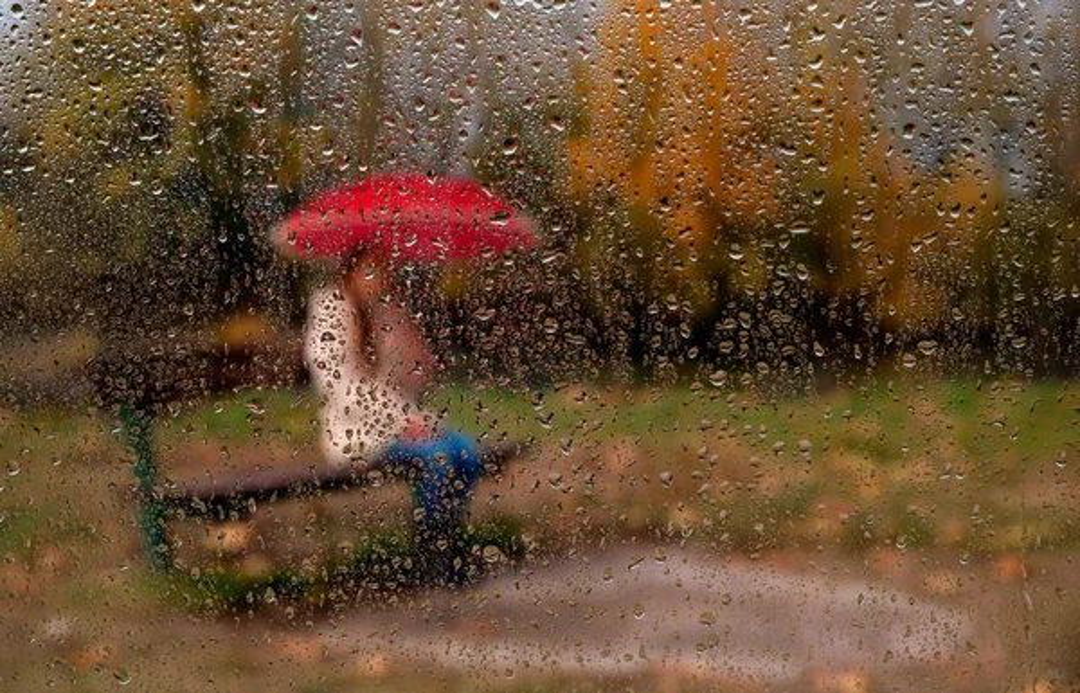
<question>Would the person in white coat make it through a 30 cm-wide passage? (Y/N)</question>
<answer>N.</answer>
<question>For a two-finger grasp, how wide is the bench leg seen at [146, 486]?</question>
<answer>It measures about 7 cm.</answer>
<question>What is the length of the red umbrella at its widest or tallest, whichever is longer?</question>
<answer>Around 95 cm, longest side.</answer>
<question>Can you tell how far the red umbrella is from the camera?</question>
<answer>The camera is 441 cm from the red umbrella.</answer>
